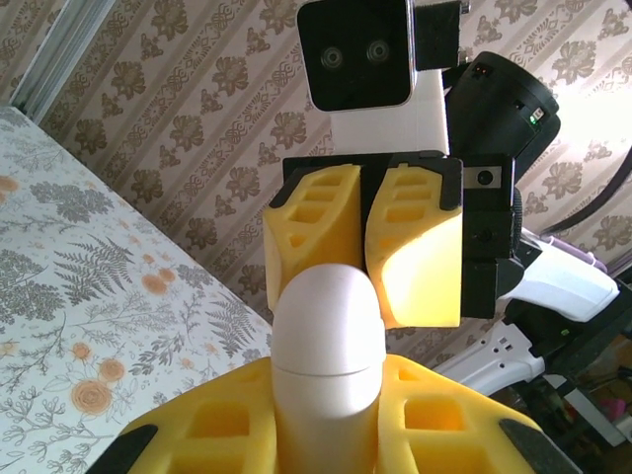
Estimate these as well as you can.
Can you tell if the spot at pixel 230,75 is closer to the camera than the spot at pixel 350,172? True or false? False.
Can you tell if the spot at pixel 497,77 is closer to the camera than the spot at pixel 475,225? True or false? False.
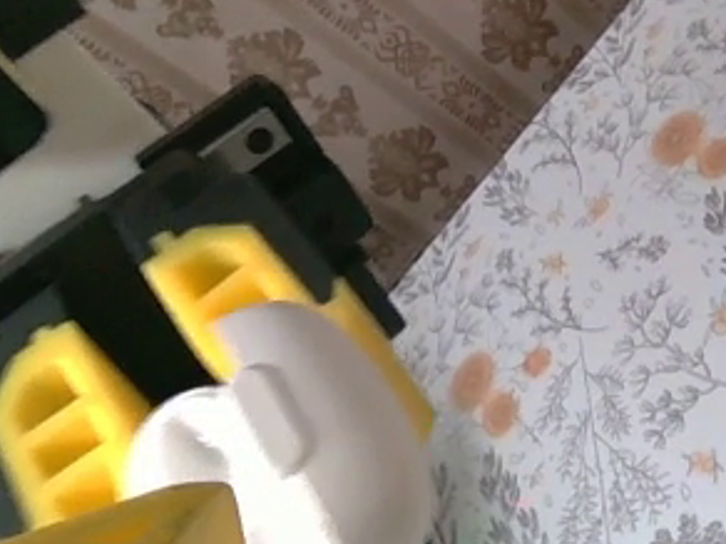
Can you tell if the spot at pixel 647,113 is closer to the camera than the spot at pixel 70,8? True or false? False.
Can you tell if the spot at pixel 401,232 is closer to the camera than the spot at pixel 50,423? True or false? False.
